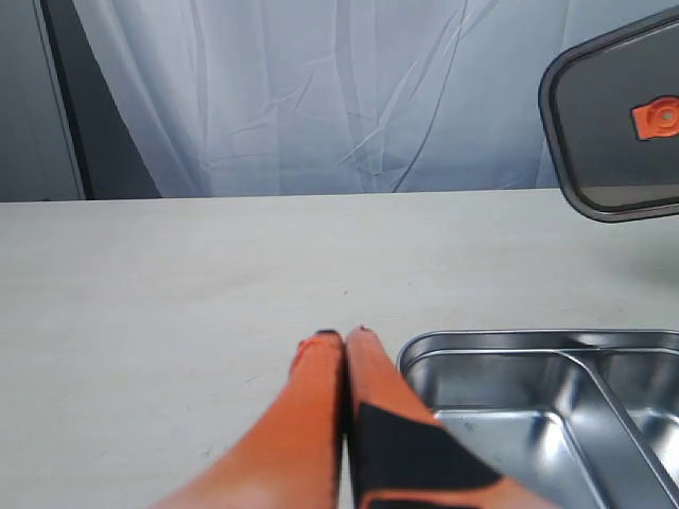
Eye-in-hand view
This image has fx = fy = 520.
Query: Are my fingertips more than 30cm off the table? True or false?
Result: false
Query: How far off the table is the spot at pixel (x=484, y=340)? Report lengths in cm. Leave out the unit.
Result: 5.9
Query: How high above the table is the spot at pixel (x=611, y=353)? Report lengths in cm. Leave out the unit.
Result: 4.8
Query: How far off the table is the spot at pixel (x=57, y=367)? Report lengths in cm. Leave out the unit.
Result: 0.0
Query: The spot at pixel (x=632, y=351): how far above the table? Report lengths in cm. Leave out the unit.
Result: 4.9
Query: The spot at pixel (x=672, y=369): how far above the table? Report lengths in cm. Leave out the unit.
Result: 3.8
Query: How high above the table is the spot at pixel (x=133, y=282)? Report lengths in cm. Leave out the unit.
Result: 0.0
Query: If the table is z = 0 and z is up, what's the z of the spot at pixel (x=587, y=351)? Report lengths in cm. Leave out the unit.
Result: 5.1
